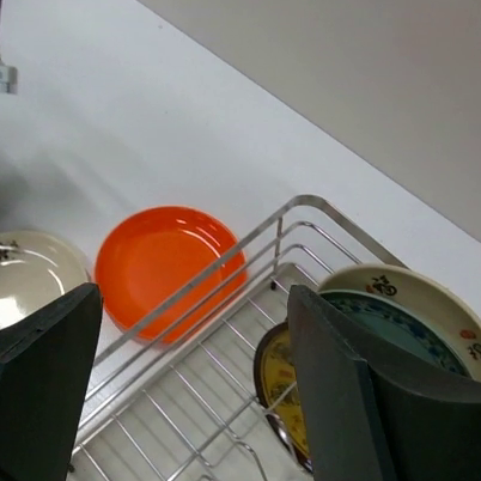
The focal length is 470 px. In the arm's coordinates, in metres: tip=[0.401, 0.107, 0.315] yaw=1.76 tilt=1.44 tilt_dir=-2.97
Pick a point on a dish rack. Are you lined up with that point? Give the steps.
Dish rack: pixel (178, 446)
Going straight down, the gripper lands at: (176, 442)
Gap right in the image ≈ 0.001 m
Gap up in the image ≈ -0.003 m
Image right, in the arm's axes = (cos(yaw), sin(yaw)) = (cos(1.76), sin(1.76)) = (-0.188, 0.982)
Image up, in the arm's axes = (-sin(yaw), cos(yaw)) = (-0.982, -0.188)
Move = gap right * image right + gap up * image up = 0.001 * (-0.188, 0.982) + (-0.003) * (-0.982, -0.188) = (0.003, 0.002) m
New position = tip + move = (0.401, 0.107) + (0.003, 0.002) = (0.404, 0.109) m
Distance to move = sqrt(0.003^2 + 0.002^2) = 0.004 m
Lined up (within 0.02 m)? 0.004 < 0.02, so yes
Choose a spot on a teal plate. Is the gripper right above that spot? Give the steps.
Teal plate: pixel (375, 312)
Going straight down, the gripper lands at: (176, 442)
Gap right in the image ≈ 0.121 m
Gap up in the image ≈ 0.055 m
Image right, in the arm's axes = (cos(yaw), sin(yaw)) = (cos(1.76), sin(1.76)) = (-0.188, 0.982)
Image up, in the arm's axes = (-sin(yaw), cos(yaw)) = (-0.982, -0.188)
Move = gap right * image right + gap up * image up = 0.121 * (-0.188, 0.982) + 0.055 * (-0.982, -0.188) = (-0.077, 0.108) m
New position = tip + move = (0.401, 0.107) + (-0.077, 0.108) = (0.324, 0.215) m
Distance to move = sqrt((-0.077)^2 + 0.108^2) = 0.133 m
Lined up (within 0.02 m)? 0.133 >= 0.02, so no
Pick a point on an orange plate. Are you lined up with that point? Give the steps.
Orange plate: pixel (162, 244)
Going straight down, the gripper lands at: (176, 442)
Gap right in the image ≈ -0.024 m
Gap up in the image ≈ 0.195 m
Image right, in the arm's axes = (cos(yaw), sin(yaw)) = (cos(1.76), sin(1.76)) = (-0.188, 0.982)
Image up, in the arm's axes = (-sin(yaw), cos(yaw)) = (-0.982, -0.188)
Move = gap right * image right + gap up * image up = -0.024 * (-0.188, 0.982) + 0.195 * (-0.982, -0.188) = (-0.187, -0.060) m
New position = tip + move = (0.401, 0.107) + (-0.187, -0.060) = (0.214, 0.047) m
Distance to move = sqrt((-0.187)^2 + (-0.060)^2) = 0.196 m
Lined up (within 0.02 m)? 0.196 >= 0.02, so no
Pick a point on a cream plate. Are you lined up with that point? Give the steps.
Cream plate: pixel (18, 271)
Going straight down, the gripper lands at: (176, 442)
Gap right in the image ≈ -0.168 m
Gap up in the image ≈ 0.161 m
Image right, in the arm's axes = (cos(yaw), sin(yaw)) = (cos(1.76), sin(1.76)) = (-0.188, 0.982)
Image up, in the arm's axes = (-sin(yaw), cos(yaw)) = (-0.982, -0.188)
Move = gap right * image right + gap up * image up = -0.168 * (-0.188, 0.982) + 0.161 * (-0.982, -0.188) = (-0.127, -0.195) m
New position = tip + move = (0.401, 0.107) + (-0.127, -0.195) = (0.274, -0.088) m
Distance to move = sqrt((-0.127)^2 + (-0.195)^2) = 0.233 m
Lined up (within 0.02 m)? 0.233 >= 0.02, so no
